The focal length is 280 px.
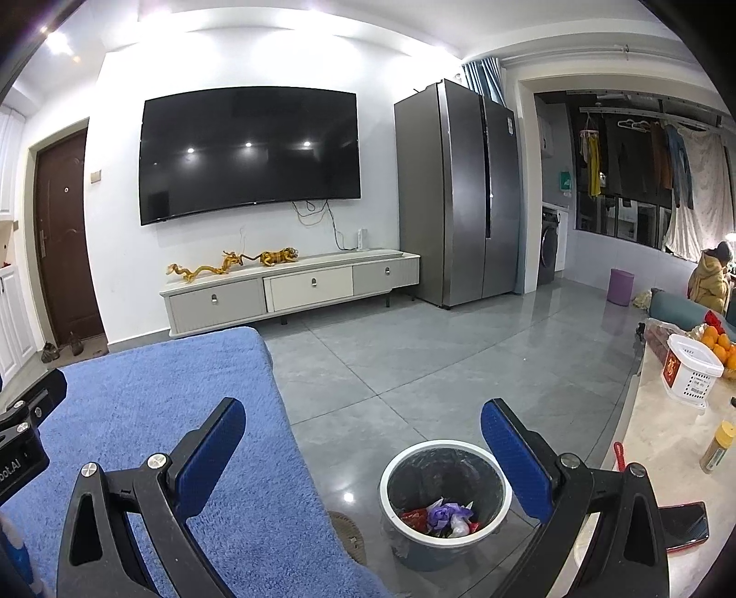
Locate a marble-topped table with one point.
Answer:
(652, 414)

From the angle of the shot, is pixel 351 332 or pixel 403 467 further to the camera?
pixel 351 332

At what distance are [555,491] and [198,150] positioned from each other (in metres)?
2.02

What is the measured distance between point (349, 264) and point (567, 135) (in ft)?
11.43

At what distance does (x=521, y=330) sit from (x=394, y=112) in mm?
2025

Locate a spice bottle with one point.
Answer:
(715, 448)

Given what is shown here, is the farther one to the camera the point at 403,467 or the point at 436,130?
the point at 436,130

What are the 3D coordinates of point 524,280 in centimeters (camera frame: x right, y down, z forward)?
(153.1, -37.7, 236.2)

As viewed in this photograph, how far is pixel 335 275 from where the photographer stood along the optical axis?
1.85m

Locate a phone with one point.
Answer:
[685, 525]

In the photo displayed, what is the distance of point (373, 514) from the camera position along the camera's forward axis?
623 millimetres

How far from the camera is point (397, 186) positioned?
218.7cm

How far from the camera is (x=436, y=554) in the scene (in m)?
0.37

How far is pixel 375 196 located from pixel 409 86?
3.998 feet

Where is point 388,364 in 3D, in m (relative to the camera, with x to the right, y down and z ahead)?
(0.119, 0.215, 1.370)

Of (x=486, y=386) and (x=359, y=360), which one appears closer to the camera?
(x=486, y=386)

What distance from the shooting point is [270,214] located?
5.811ft

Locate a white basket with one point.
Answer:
(692, 375)

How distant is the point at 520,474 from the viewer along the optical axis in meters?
0.07

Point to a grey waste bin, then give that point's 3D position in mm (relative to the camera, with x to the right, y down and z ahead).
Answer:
[445, 499], at (192, 419, 548)

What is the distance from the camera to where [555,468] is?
2.39 inches

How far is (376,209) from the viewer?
85.32 inches
